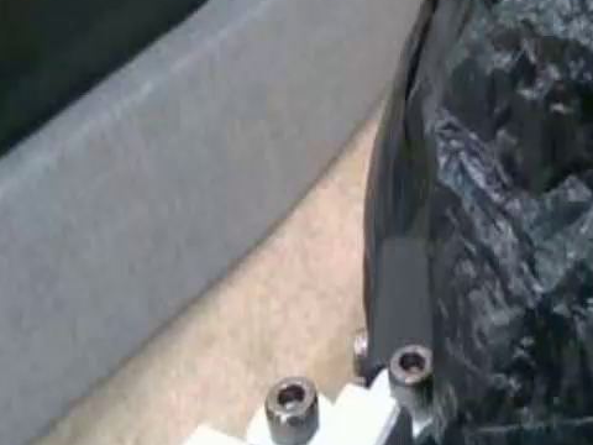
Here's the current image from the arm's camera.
The distance from the camera to the spot at pixel (247, 241) comes out to 61 centimeters.
The spot at pixel (263, 1) has a depth from the camera of 55 centimeters.
Between the spot at pixel (141, 24) and the spot at pixel (164, 329), the one more in the foreground is the spot at pixel (141, 24).
Measured from the camera, the spot at pixel (237, 95) is 56 centimeters away.
The spot at pixel (122, 59) and the spot at pixel (247, 241) sit about 18 centimeters from each other.
Between the spot at pixel (129, 246) and the spot at pixel (141, 24), the distance is 14 centimeters.
